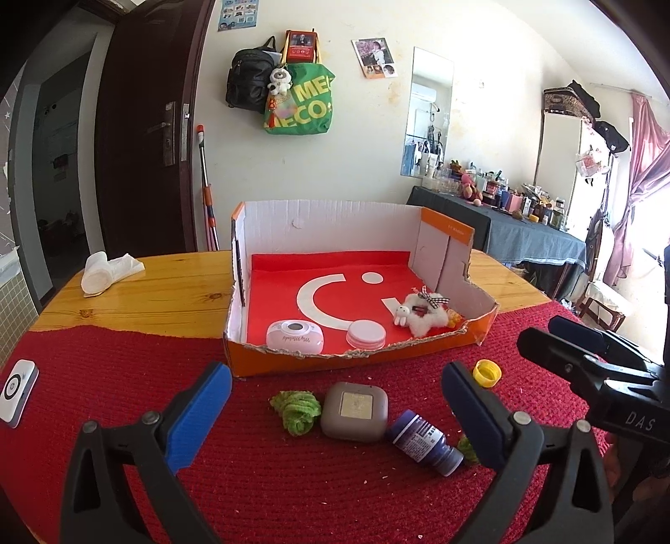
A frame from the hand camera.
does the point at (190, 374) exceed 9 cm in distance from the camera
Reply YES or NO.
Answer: YES
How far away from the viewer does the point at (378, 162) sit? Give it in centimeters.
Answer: 130.2
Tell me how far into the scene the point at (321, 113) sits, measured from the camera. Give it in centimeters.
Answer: 98.3
